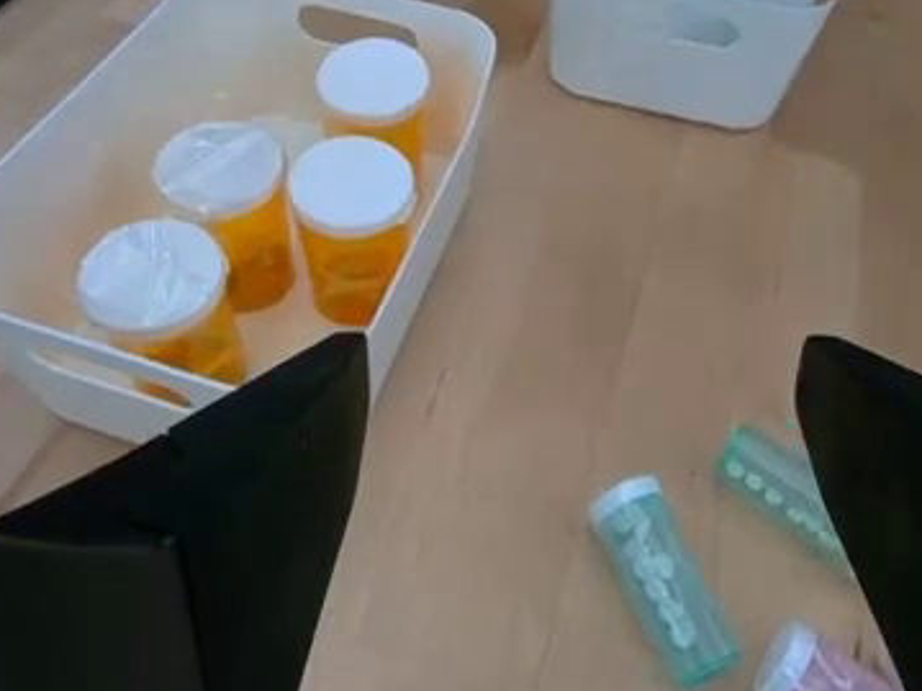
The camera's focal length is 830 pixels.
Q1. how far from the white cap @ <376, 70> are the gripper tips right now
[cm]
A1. 25.1 centimeters, roughly.

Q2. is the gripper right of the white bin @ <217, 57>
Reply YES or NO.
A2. YES

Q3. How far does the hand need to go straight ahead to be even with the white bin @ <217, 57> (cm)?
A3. 28.4 centimeters forward.

